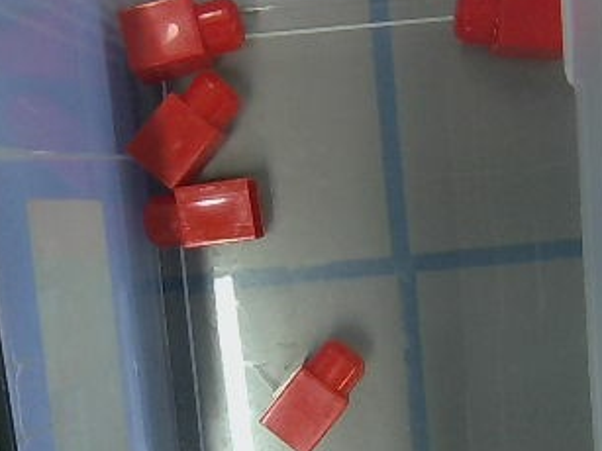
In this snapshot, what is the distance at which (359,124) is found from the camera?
0.483 metres

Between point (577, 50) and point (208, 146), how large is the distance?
0.211 m

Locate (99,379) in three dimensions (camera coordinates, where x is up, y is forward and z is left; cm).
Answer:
(-6.8, 40.3, 9.0)

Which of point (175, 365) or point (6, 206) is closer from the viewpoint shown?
point (6, 206)

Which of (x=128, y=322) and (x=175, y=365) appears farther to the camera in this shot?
(x=175, y=365)

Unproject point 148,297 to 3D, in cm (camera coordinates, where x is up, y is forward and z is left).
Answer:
(-3.8, 47.7, 8.0)

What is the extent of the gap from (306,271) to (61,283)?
15.2 centimetres

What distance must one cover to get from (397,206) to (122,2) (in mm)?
170

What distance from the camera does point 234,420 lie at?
1.612 feet

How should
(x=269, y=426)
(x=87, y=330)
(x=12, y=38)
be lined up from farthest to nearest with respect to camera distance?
(x=269, y=426) → (x=87, y=330) → (x=12, y=38)

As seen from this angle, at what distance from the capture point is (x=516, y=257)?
48.1 centimetres

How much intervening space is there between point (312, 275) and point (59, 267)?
0.155 metres

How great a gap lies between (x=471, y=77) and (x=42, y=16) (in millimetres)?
215

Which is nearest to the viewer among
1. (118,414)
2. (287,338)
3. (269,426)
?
(118,414)

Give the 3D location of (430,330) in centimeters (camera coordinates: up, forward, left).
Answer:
(-5.6, 48.4, -7.0)

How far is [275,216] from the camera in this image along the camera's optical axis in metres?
0.487

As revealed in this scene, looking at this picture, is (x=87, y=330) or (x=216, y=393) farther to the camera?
(x=216, y=393)

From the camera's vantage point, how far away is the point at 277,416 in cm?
45.6

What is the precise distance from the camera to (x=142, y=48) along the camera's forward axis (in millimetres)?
458

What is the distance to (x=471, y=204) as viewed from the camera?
0.481 m

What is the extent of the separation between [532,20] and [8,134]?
0.248m

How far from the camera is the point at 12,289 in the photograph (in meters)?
0.330

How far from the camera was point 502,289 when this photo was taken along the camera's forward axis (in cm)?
48.1
